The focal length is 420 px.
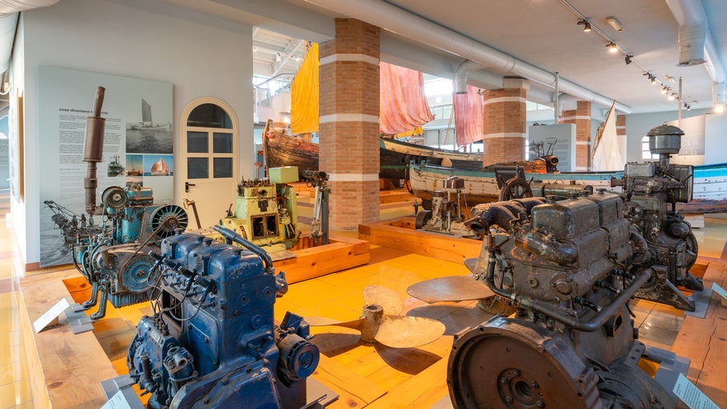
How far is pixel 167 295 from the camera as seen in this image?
2.22m

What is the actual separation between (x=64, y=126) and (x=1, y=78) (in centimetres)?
639

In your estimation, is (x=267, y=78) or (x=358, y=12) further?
(x=267, y=78)

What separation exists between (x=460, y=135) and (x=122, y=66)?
13.1 m

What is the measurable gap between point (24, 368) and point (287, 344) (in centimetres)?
253

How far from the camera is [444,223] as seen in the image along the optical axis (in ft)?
23.1

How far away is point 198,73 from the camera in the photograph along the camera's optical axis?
6684 millimetres

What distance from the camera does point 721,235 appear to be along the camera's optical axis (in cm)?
791

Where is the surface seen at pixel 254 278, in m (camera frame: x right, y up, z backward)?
(-0.47, -0.32, -1.79)

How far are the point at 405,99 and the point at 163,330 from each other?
12.6 meters

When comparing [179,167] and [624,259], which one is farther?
[179,167]

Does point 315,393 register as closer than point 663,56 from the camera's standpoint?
Yes

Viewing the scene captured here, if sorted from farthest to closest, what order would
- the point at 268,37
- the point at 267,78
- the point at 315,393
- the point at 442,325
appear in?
1. the point at 267,78
2. the point at 268,37
3. the point at 442,325
4. the point at 315,393

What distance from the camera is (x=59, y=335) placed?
2.67 meters

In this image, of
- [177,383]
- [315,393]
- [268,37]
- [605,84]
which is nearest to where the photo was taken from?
[177,383]

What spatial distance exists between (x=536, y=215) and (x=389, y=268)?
3.73 metres

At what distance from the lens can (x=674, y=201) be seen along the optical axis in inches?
154

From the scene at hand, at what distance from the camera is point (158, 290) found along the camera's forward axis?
270cm

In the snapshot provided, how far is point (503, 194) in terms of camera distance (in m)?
3.48

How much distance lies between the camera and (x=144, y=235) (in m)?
3.38

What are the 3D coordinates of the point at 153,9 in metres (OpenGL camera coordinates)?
(-3.10, 2.87, -6.17)

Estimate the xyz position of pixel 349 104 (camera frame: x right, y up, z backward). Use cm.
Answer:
(-26, 191, -804)

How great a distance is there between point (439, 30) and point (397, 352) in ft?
21.9
